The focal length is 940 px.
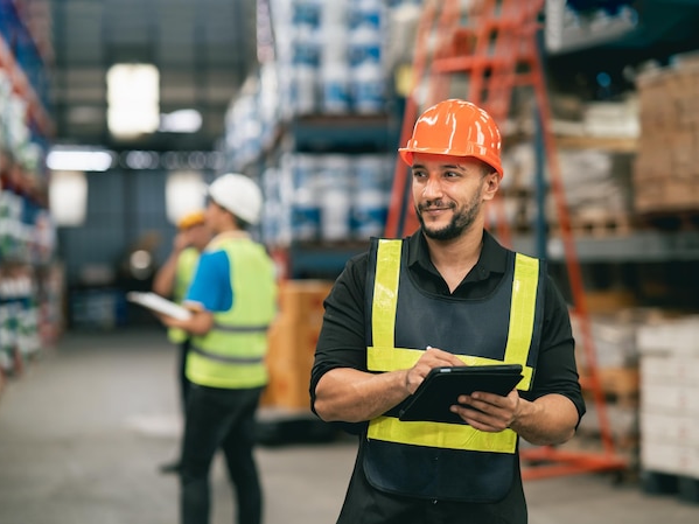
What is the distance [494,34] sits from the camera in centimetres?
775

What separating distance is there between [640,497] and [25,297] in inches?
364

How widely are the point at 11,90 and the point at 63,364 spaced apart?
182 inches

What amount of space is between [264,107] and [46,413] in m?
3.75

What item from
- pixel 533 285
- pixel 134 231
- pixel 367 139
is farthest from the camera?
pixel 134 231

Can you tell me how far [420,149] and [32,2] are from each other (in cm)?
1457

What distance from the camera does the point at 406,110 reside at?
7361 mm

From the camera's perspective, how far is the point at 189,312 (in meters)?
4.21

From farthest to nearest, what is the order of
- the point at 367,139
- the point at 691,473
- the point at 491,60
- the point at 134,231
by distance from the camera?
the point at 134,231 > the point at 367,139 > the point at 491,60 > the point at 691,473

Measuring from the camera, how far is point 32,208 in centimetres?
1442

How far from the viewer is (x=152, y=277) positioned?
23543 mm

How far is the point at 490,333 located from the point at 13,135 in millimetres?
9735

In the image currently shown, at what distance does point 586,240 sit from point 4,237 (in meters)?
6.53

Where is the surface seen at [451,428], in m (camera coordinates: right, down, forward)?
(0.24, 0.39, 2.19)

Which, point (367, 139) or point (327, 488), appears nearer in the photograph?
point (327, 488)

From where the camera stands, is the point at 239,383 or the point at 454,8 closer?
the point at 239,383

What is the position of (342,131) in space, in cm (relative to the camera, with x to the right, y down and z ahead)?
(-6, -112, 810)

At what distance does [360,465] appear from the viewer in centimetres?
230

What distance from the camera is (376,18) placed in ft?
27.0

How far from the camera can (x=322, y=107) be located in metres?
8.04

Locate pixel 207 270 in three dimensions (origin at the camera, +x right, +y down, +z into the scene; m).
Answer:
(-0.63, 0.04, 4.18)

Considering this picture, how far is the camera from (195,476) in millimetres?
3988

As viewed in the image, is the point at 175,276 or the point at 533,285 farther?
the point at 175,276
